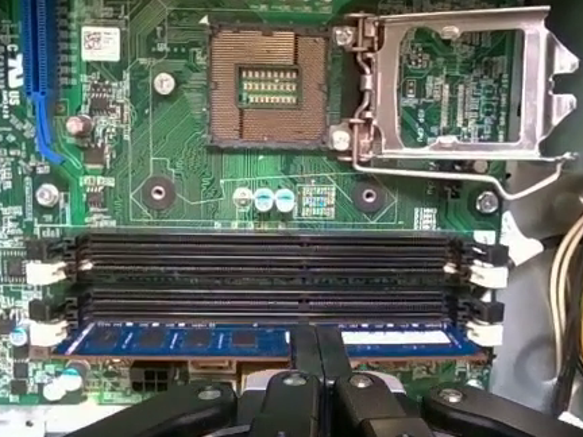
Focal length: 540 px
Could you tell me the width of the open CPU socket located at [270, 84]?
Answer: 4.0 centimetres
Depth estimate for the open CPU socket located at [270, 84], please.
Answer: 18.4 centimetres
The ram located at [181, 341] is how far from the open CPU socket located at [270, 84]?
Answer: 9.2 centimetres
From this vantage point, how far off is the ram located at [181, 341]?
Answer: 17.5 centimetres
